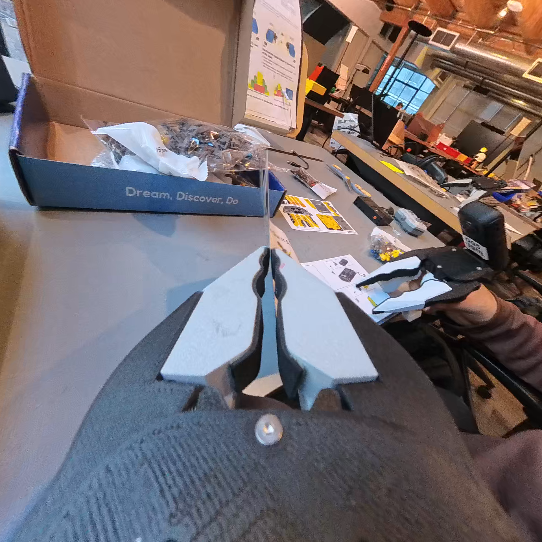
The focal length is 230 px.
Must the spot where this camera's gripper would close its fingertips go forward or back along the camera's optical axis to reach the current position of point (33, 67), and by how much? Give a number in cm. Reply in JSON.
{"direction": "forward", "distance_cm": 16.3}

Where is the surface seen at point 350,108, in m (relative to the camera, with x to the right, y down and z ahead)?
(1.205, -2.469, 3.462)

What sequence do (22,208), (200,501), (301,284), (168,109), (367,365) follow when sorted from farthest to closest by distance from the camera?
(168,109)
(22,208)
(301,284)
(367,365)
(200,501)

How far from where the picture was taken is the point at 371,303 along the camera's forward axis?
355mm

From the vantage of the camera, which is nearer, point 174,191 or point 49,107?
point 174,191

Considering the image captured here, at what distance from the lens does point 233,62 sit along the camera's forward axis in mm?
452

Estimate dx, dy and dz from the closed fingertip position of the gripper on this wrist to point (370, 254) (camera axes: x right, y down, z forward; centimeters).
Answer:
(20.9, -2.0, 32.7)

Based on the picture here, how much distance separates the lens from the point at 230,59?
448 mm

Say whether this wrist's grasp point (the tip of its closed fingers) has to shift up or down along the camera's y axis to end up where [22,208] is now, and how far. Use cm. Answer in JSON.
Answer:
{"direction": "up", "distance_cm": 4.9}

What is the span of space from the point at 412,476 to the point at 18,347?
0.234 meters

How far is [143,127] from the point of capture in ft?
0.865

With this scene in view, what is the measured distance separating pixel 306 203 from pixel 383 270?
0.257m

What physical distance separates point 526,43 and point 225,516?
8280 millimetres

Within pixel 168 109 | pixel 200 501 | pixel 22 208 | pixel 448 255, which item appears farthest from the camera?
pixel 168 109

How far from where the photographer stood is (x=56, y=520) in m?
0.040

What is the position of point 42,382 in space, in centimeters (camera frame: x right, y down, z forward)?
(-15.2, 7.4, 15.2)

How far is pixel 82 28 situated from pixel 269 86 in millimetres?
401

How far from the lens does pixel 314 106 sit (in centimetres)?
207.6

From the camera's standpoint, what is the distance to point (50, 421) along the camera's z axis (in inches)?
5.56

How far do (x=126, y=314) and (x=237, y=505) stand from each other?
0.671 feet

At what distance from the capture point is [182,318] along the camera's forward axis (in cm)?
8.3

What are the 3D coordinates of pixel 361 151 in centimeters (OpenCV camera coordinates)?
(35.6, -47.1, 89.7)

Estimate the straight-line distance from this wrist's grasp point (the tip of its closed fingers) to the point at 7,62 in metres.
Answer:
0.683

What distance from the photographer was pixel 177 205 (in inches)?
12.35

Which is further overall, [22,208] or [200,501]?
[22,208]

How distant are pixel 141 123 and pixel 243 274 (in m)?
0.276

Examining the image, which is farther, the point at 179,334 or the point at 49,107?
the point at 49,107
